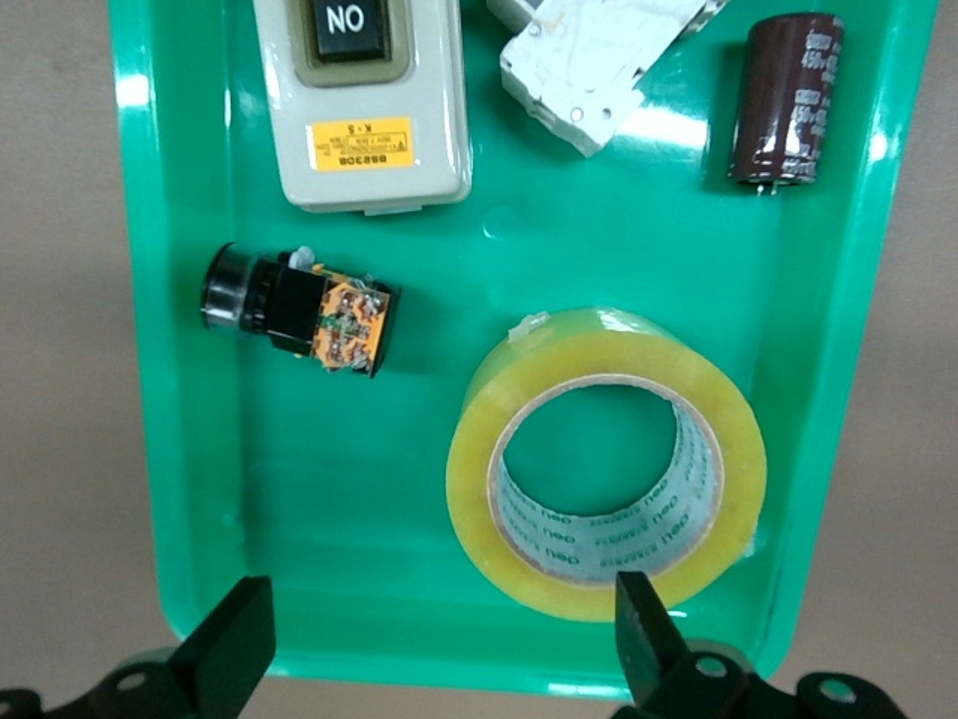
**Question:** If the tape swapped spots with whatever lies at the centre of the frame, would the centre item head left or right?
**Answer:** right

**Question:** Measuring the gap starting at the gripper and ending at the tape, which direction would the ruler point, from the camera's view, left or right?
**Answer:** right

